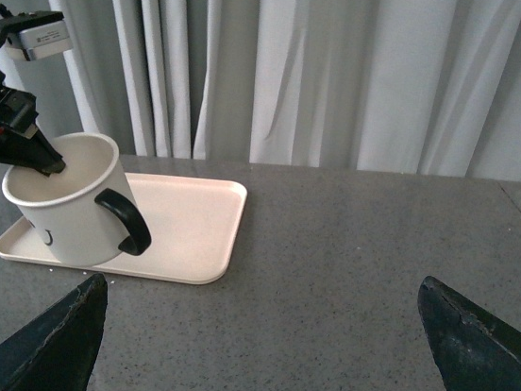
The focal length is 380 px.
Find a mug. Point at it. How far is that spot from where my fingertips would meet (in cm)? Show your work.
Where the fingertips would meet: at (262, 286), depth ~ 10.0 cm
Mug: at (82, 211), depth ~ 30.2 cm
Forward = object depth - fingertip depth = 30.2 - 10.0 = 20.2 cm
Right of the fingertips ~ -12.9 cm
Down from the fingertips ~ -1.5 cm
Total distance = sqrt(forward**2 + right**2 + down**2) = sqrt(20.2**2 + (-12.9)**2 + (-1.5)**2) = 24.0 cm
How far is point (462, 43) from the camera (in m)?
0.51
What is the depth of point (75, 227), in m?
0.31
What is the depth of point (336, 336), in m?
0.37
